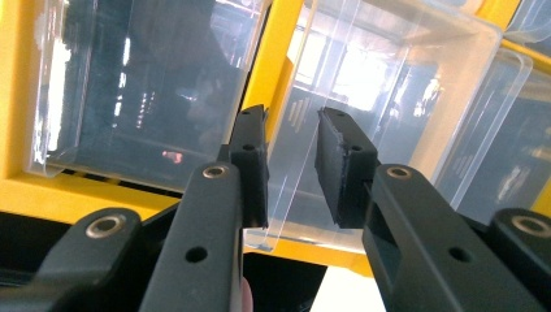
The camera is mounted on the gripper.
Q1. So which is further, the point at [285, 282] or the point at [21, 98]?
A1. the point at [285, 282]

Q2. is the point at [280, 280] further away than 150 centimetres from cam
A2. no

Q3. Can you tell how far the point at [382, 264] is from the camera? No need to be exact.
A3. 8 centimetres

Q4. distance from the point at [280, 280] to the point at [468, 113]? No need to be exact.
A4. 104 centimetres

